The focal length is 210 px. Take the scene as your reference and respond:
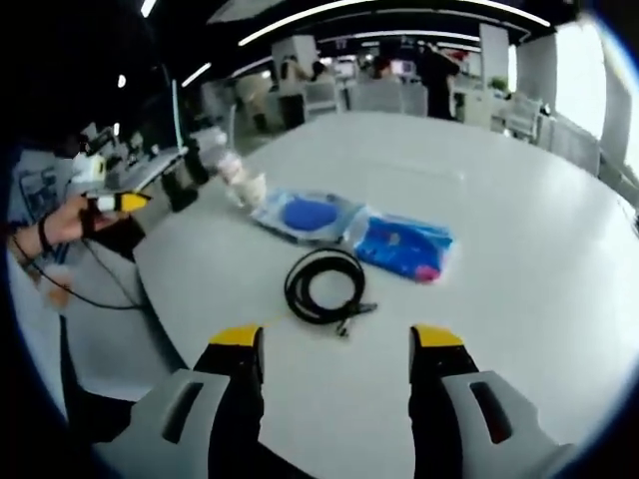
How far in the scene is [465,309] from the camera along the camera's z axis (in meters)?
0.21

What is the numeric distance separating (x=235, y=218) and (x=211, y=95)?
14.908 feet

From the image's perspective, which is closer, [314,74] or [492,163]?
[492,163]

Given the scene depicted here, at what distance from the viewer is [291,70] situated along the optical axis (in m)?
2.52

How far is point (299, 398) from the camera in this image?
0.17 meters

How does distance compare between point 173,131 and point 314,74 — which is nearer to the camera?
point 173,131

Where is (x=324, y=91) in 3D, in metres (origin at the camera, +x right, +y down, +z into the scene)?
(-0.069, -1.868, 2.318)

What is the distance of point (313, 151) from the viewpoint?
0.64 m

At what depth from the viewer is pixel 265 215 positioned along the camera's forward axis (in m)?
0.40

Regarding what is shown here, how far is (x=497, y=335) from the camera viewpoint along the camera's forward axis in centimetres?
17.6

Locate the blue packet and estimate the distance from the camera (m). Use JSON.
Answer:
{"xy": [404, 246], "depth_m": 0.293}

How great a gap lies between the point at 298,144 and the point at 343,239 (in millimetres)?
557

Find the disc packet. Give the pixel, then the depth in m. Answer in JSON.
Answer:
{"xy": [308, 214], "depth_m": 0.381}

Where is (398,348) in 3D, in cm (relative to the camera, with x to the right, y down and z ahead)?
(7.6, 12.8, 20.2)

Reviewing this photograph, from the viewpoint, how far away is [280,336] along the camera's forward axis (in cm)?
23.4

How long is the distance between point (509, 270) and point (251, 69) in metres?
4.64

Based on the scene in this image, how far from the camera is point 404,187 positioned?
42.1 centimetres

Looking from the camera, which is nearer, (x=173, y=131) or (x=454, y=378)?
(x=454, y=378)

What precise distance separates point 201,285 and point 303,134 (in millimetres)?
721

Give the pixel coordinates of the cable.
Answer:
(325, 285)
